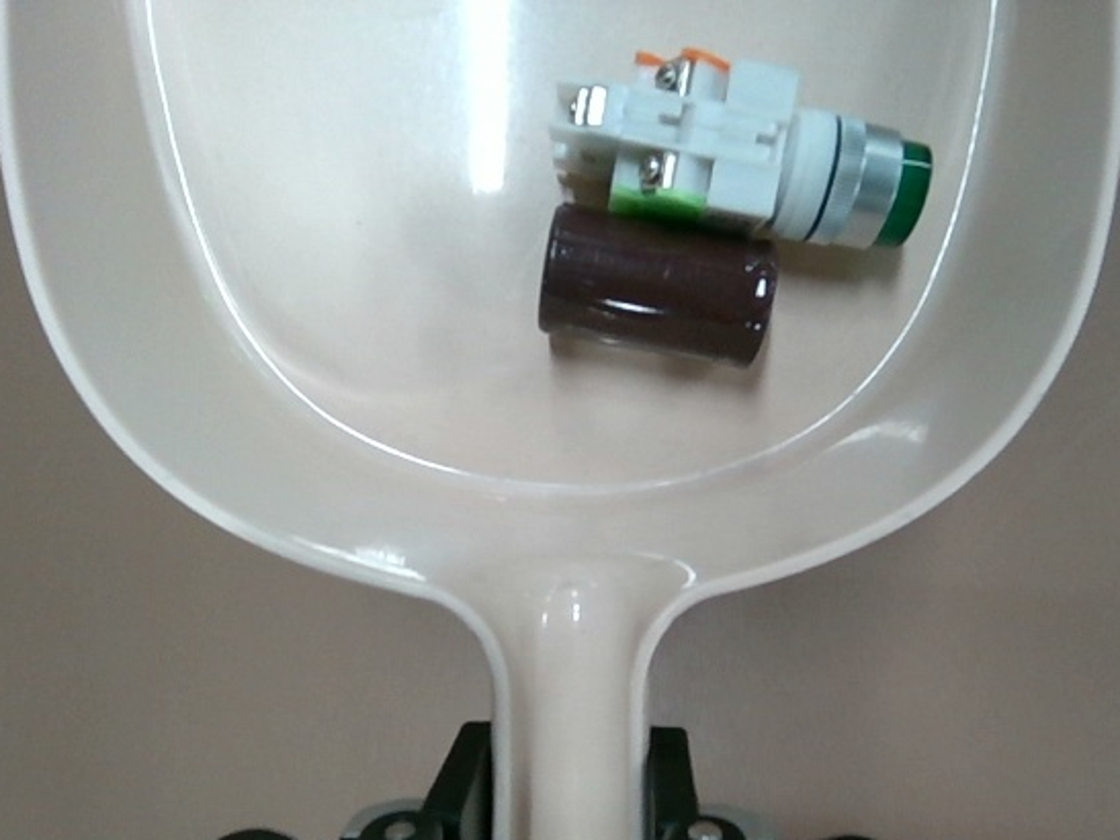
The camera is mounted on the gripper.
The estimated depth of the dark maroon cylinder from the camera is 0.17 meters.
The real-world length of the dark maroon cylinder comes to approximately 0.05 meters.
